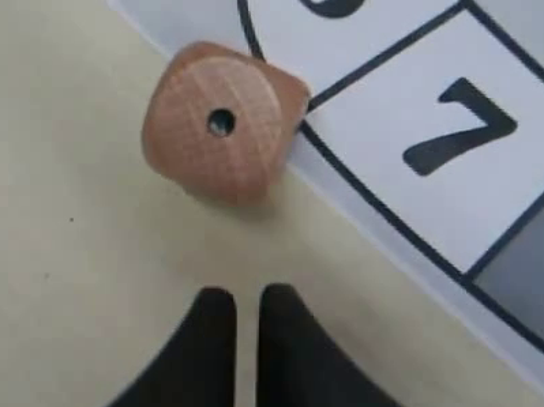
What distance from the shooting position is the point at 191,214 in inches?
6.35

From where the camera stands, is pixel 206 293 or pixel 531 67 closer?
pixel 206 293

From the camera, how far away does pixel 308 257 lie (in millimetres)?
160

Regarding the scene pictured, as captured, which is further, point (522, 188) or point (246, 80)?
point (522, 188)

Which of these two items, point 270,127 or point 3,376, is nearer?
point 270,127

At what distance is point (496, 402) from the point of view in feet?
0.518

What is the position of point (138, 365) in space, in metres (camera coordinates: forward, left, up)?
(0.163, 0.033, -0.039)

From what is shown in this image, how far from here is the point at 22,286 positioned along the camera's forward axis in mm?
165

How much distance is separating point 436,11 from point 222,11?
5.0 cm

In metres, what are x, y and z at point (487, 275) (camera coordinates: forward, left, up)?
(0.157, -0.048, -0.016)

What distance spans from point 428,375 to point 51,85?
0.373 ft

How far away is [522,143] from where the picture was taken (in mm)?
156

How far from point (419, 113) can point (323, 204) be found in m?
0.030

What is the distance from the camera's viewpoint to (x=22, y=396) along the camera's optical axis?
0.544 ft

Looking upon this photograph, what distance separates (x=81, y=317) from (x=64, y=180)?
0.112 ft

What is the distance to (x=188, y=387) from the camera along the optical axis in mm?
82

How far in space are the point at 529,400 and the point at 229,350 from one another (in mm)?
91

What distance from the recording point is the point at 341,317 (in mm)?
160

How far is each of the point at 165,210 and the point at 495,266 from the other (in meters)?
0.077

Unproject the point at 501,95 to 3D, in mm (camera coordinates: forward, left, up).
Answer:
(156, -52, 24)

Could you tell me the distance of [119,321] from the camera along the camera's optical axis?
0.536 feet
